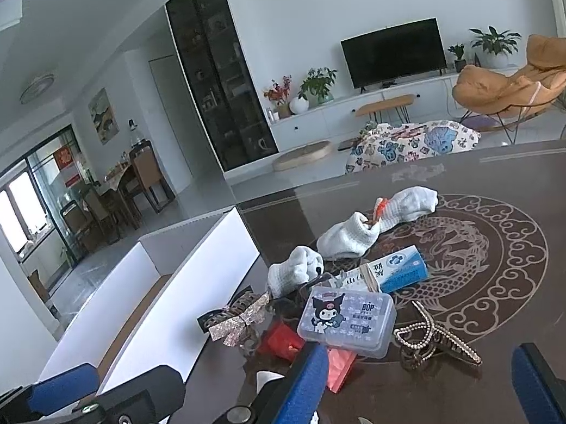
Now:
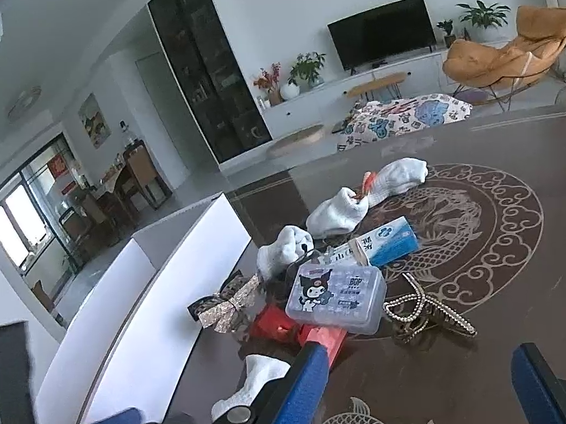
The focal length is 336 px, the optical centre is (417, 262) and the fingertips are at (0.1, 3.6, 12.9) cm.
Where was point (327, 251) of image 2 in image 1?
[339, 274]
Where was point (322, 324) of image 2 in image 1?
[333, 346]
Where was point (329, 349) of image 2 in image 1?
[338, 370]
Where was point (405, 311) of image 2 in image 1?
[414, 338]
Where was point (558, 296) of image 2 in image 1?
[559, 331]
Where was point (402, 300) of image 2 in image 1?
[412, 327]
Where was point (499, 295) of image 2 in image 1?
[504, 327]
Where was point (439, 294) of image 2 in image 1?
[447, 324]
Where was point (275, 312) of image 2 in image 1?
[285, 331]
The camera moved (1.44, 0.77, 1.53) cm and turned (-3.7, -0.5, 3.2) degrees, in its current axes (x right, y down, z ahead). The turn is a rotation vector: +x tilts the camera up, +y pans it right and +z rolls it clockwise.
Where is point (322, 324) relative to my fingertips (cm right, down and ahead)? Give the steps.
Match in image 1: (333, 346)
Lens distortion: small
Without the rotation = (333, 346) rotated by (3.7, 0.5, -3.2) degrees = (341, 328)
Disparity in x = 341 − 322 = 19 px
Pixels from centre = 341 − 417 = -76 px
Depth = (focal length × move right − pixels from centre × move ahead) / disparity = (336 × 1.44 − (-76) × 1.53) / 19 = (483.84 − (-116.28)) / 19 = 600.12 / 19 = 31.6 cm
Right of the camera ≈ -9.3 cm
Down from the camera ≈ 6.1 cm
Offset = (right, down, depth) − fingertips = (-9.3, 6.1, 31.6) − (0.1, 3.6, 12.9) = (-9.4, 2.5, 18.7) cm
Between the fingers? no
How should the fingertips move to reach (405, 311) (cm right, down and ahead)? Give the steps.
Match in image 1: (414, 338)
Lens distortion: small
Without the rotation = (414, 338) rotated by (3.7, 0.5, -3.2) degrees = (421, 315)
Disparity in x = 421 − 405 = 16 px
Pixels from centre = 421 − 417 = 4 px
Depth = (focal length × move right − pixels from centre × move ahead) / disparity = (336 × 1.44 − 4 × 1.53) / 16 = (483.84 − 6.12) / 16 = 477.72 / 16 = 29.9 cm
Right of the camera = (x − centre x) × depth / focal length = (405 − 417) × 29.9 / 336 = -1.1 cm
Down from the camera = (y − centre y) × depth / focal length = (311 − 262) × 29.9 / 336 = 4.4 cm
Offset = (right, down, depth) − fingertips = (-1.1, 4.4, 29.9) − (0.1, 3.6, 12.9) = (-1.2, 0.8, 17.0) cm
Between the fingers? no
